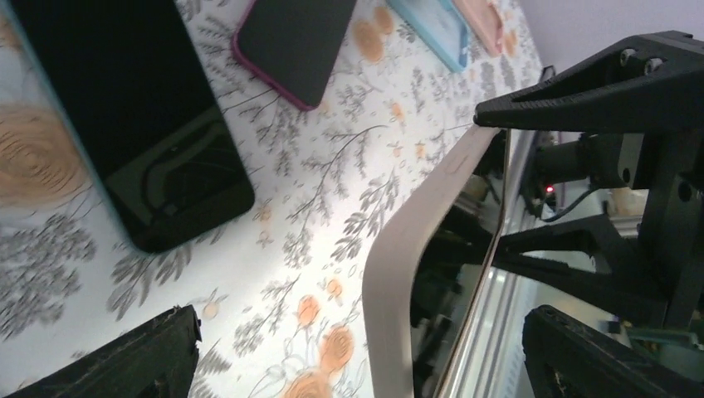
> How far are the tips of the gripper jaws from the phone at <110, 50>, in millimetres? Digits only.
169
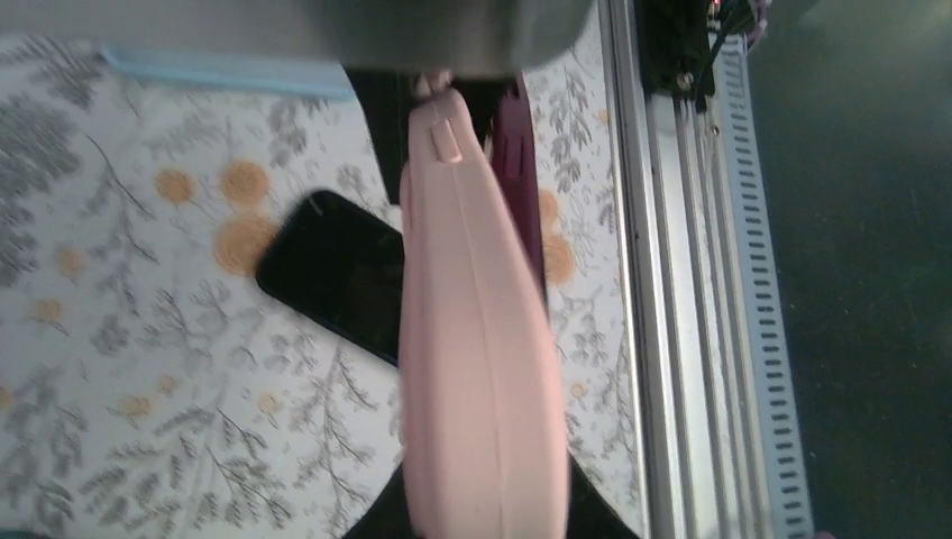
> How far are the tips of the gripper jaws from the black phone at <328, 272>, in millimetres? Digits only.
227
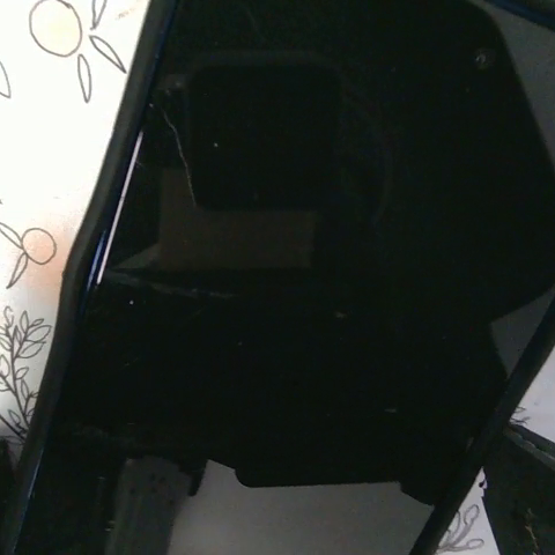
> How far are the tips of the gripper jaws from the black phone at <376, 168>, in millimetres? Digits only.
58
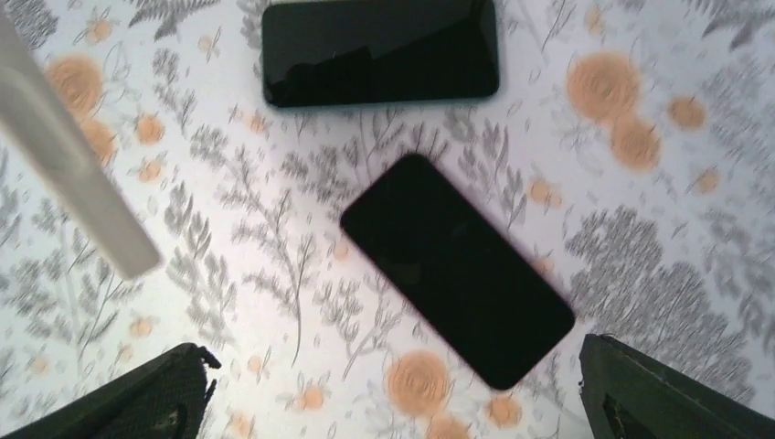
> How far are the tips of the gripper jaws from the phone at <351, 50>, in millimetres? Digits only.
205
